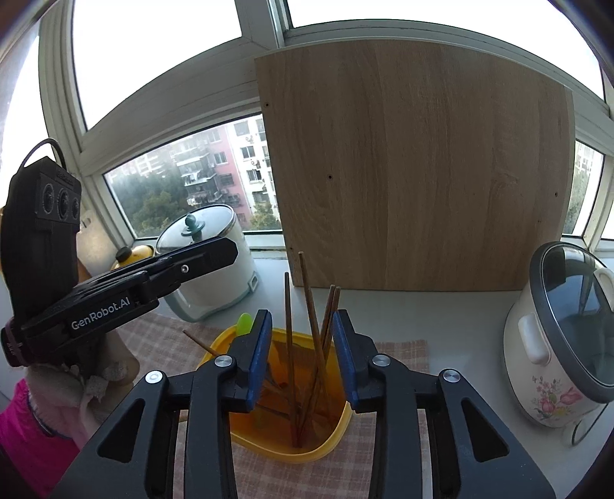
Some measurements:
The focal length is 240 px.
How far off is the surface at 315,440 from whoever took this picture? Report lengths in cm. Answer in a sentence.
The surface at 315,440 has a depth from the camera of 22.6 cm.
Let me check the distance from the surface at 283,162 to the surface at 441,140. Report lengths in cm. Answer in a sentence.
The vector from the surface at 283,162 to the surface at 441,140 has a length of 23.4 cm.
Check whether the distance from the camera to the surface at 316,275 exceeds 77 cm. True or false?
False.
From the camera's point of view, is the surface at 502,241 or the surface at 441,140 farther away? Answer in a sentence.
Of the two, the surface at 441,140 and the surface at 502,241, the farther is the surface at 502,241.
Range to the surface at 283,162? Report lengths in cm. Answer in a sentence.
Looking through the camera, the surface at 283,162 is about 33.4 cm away.
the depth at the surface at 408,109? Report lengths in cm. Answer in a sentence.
The surface at 408,109 is at a depth of 24.6 cm.
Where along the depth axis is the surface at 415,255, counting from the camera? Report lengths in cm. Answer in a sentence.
The surface at 415,255 has a depth from the camera of 35.4 cm.
